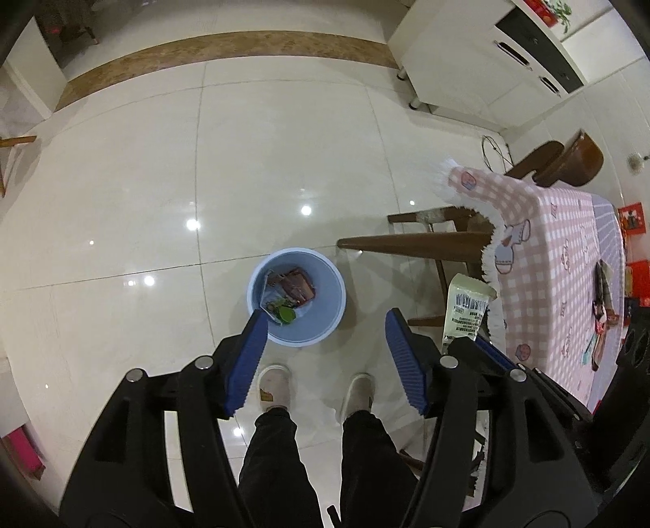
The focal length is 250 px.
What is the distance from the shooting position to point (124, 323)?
658mm

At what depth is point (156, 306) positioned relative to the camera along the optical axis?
0.71 metres

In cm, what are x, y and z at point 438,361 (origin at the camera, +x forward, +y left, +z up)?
(8.7, -4.5, -4.5)

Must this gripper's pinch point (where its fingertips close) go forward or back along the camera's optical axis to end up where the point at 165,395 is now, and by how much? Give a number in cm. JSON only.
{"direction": "back", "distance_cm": 6.0}

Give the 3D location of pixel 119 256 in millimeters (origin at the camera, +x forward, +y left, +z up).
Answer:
(684, 757, -23)

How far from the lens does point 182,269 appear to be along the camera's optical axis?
752 mm

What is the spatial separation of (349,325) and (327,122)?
0.83 meters

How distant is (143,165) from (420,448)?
1788mm

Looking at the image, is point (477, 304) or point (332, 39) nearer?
point (477, 304)

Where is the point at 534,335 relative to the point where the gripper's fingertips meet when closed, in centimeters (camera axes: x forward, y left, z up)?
(11.2, -28.9, -8.5)

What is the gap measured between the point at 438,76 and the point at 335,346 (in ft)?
4.12

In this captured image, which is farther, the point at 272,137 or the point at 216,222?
the point at 272,137

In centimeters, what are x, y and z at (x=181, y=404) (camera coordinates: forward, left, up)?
(6.3, 5.0, -5.3)

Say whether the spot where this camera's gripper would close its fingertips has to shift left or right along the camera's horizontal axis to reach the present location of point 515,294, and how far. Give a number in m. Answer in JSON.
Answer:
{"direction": "right", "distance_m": 0.268}

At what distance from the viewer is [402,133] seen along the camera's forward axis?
3.544 ft

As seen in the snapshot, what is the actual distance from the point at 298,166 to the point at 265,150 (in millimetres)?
145

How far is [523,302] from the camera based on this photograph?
0.872ft

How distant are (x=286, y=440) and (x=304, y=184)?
0.84 m

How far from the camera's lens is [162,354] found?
2.251 ft

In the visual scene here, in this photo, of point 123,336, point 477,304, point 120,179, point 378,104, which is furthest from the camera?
point 378,104

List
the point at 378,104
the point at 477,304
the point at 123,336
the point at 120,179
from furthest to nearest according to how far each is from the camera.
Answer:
the point at 378,104, the point at 120,179, the point at 123,336, the point at 477,304

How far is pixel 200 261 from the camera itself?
77.4 centimetres

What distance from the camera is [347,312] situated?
89.0 cm

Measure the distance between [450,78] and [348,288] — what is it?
3.501 ft

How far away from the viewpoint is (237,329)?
2.550 feet

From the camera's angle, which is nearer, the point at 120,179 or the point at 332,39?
the point at 120,179

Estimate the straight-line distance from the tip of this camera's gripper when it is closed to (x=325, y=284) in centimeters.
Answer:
58.9
